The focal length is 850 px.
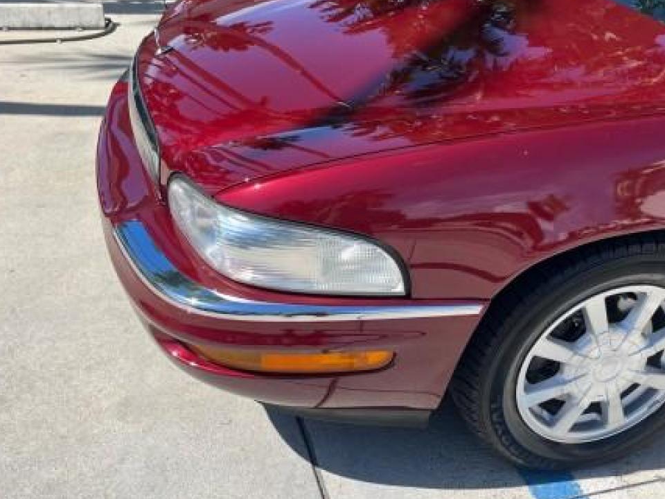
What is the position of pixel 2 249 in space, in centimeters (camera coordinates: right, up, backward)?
(-130, 0, -339)

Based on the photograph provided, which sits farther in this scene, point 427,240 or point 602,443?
point 602,443

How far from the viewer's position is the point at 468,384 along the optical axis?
2.21 m

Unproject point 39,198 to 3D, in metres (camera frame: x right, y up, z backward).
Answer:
(-1.29, 0.22, -3.76)

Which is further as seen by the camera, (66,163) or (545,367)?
(66,163)

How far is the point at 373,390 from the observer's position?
2121 mm

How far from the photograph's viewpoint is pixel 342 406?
216 centimetres

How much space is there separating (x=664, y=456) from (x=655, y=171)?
1.02 meters

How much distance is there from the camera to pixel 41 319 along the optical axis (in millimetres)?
3012

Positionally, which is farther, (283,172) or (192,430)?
(192,430)

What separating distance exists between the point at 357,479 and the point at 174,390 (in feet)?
2.18

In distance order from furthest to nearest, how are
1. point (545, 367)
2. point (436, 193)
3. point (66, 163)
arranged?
point (66, 163)
point (545, 367)
point (436, 193)

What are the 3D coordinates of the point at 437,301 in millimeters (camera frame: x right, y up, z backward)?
(247, -122, -1990)

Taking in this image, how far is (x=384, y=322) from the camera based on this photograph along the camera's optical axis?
198 cm

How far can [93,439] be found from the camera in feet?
8.27

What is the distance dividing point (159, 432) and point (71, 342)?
22.0 inches

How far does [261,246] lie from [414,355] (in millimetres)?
461

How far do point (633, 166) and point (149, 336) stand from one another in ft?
4.25

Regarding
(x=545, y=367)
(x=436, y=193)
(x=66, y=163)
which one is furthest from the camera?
(x=66, y=163)

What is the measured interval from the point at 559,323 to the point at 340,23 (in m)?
1.17

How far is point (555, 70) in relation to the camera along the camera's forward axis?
2.26 m

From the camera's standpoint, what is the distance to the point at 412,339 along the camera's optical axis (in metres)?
2.02

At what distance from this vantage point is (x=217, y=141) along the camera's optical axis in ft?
6.92
